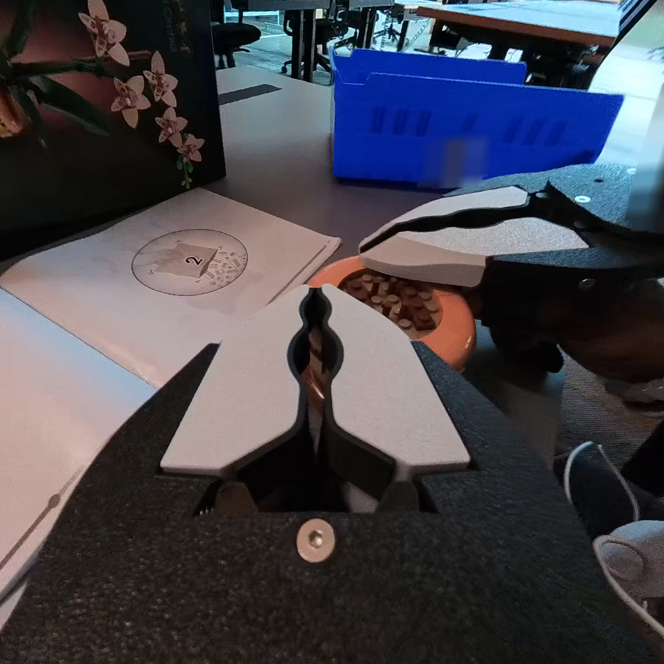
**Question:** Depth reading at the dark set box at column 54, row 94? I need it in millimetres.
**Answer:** Roughly 202mm

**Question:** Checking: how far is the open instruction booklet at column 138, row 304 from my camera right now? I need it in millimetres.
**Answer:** Roughly 221mm

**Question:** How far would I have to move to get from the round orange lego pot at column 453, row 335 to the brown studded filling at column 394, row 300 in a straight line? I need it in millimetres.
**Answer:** Roughly 30mm

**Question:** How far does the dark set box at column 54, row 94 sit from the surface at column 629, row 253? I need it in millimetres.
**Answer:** Roughly 338mm

